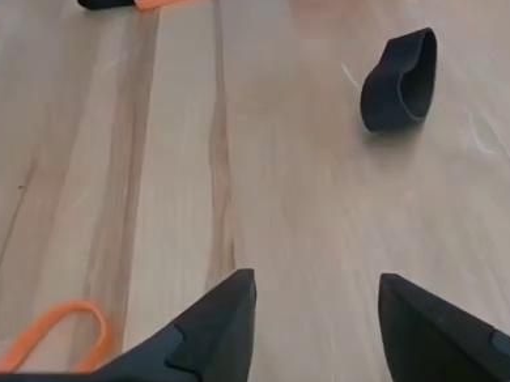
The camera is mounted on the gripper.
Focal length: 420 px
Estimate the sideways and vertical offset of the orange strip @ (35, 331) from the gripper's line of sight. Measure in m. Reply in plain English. Translate 0.114 metres to the left and 0.053 metres down.
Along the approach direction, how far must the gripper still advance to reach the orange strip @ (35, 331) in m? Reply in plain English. Around 0.052 metres forward.
